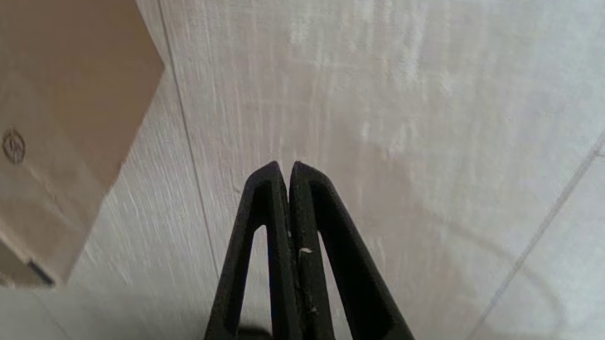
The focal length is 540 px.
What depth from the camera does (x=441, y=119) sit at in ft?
0.862

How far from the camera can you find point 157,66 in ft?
0.816

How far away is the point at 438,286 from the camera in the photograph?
1.237 feet

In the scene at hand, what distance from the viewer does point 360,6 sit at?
0.222m

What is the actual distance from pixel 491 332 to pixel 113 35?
350 mm

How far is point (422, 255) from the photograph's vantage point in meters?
0.352

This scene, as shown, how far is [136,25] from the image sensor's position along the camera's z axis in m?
0.230

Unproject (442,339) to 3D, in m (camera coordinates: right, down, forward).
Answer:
(0.112, 0.137, 0.438)

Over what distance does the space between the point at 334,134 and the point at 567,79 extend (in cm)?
10.4

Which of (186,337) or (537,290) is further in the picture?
(186,337)

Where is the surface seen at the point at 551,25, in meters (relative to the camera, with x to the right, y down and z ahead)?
(0.095, -0.055, 0.219)

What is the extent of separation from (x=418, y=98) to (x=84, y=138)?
5.88 inches

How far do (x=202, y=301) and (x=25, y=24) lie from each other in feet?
1.088

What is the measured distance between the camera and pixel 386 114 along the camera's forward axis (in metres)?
0.265

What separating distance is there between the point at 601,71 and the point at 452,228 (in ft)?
0.407

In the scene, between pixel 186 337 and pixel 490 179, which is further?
pixel 186 337

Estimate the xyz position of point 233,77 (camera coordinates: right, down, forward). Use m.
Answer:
(-0.034, -0.044, 0.258)

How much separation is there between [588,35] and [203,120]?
0.175 metres

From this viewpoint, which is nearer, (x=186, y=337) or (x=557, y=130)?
(x=557, y=130)

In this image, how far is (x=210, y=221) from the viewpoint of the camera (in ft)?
1.162

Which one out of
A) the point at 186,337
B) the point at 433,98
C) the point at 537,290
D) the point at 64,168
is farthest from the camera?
the point at 186,337

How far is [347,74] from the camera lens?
0.817 ft

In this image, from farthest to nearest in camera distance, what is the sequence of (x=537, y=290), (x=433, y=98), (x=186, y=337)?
(x=186, y=337), (x=537, y=290), (x=433, y=98)
